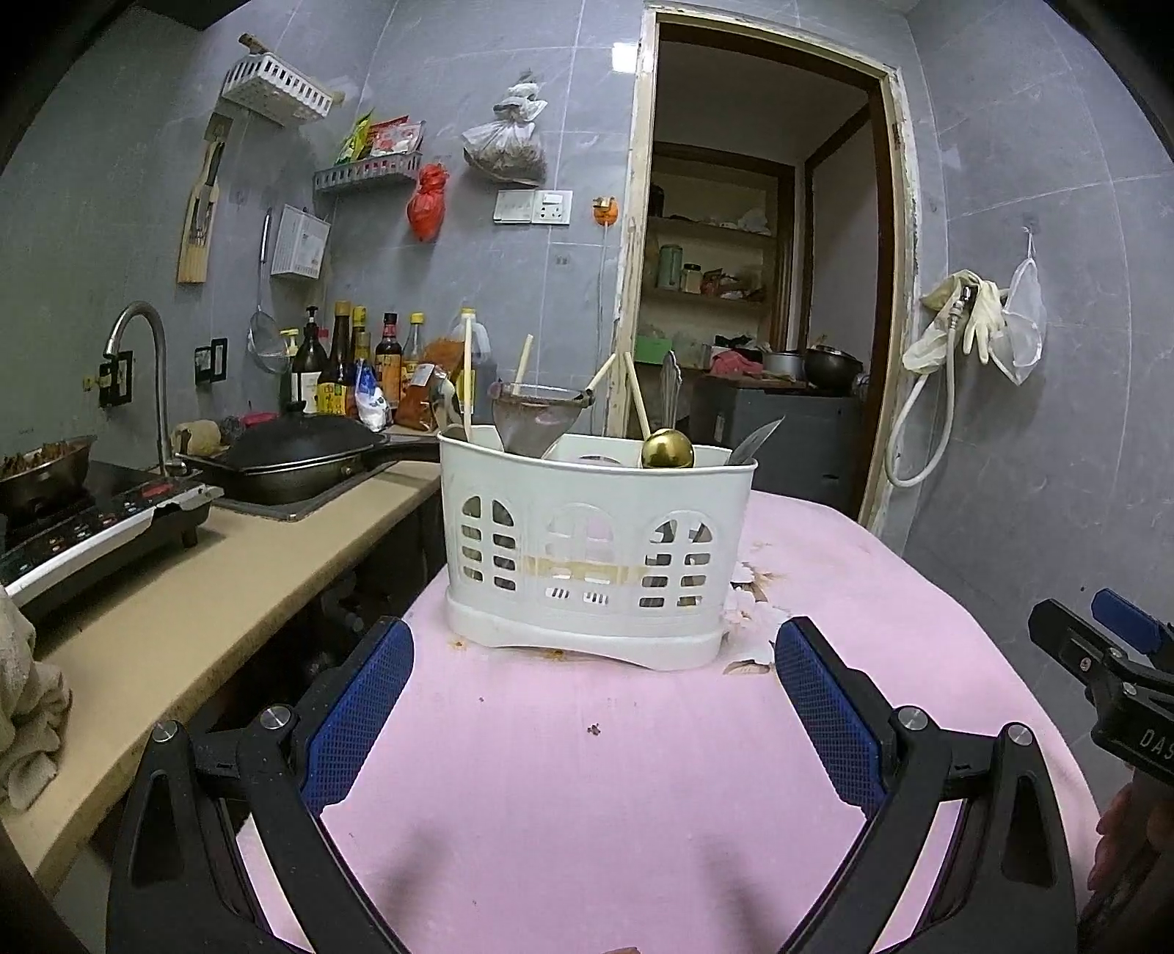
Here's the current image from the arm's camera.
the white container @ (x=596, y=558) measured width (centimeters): 17
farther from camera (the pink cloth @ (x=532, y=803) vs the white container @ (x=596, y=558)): white container
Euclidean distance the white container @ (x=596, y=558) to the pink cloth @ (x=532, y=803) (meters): 0.13
